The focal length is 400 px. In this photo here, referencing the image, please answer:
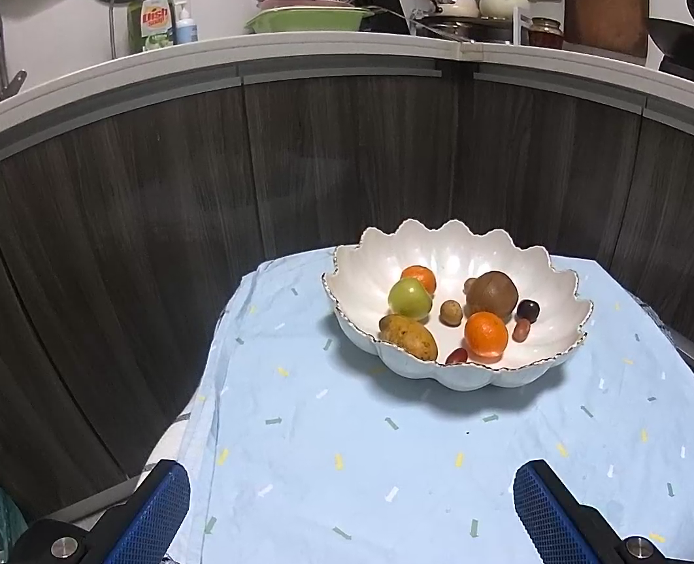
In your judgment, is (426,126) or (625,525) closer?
(625,525)

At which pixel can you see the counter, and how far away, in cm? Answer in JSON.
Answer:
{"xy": [291, 51], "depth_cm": 51.8}

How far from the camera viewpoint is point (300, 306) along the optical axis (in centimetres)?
47.6

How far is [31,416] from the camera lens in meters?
0.493

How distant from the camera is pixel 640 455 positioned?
0.264 m

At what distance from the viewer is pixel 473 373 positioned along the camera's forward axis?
294 mm

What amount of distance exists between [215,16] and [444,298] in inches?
37.41

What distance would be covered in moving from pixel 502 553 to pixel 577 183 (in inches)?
23.26

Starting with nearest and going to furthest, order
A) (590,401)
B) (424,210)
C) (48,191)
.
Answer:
1. (590,401)
2. (48,191)
3. (424,210)

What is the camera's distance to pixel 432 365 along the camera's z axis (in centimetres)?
30.6

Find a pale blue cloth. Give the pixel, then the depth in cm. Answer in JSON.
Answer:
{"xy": [389, 526], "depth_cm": 23.9}

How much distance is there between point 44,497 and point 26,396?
26.2cm

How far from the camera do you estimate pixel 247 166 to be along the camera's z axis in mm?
583

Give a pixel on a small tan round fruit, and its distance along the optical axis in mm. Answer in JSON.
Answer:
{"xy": [450, 312], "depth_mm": 422}

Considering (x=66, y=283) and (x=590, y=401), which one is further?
(x=66, y=283)

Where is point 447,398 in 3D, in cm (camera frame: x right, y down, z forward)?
(9.3, 10.5, 34.8)

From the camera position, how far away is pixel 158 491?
0.080 meters

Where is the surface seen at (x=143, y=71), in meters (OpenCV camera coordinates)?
(-0.256, -0.282, 0.419)

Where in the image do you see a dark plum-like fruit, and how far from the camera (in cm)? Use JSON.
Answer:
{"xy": [528, 310], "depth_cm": 41.7}

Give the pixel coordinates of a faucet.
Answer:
(0, 44)

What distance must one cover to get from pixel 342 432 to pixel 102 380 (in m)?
0.474

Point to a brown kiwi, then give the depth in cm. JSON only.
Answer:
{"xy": [491, 295], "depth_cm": 40.9}

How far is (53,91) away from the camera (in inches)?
14.06
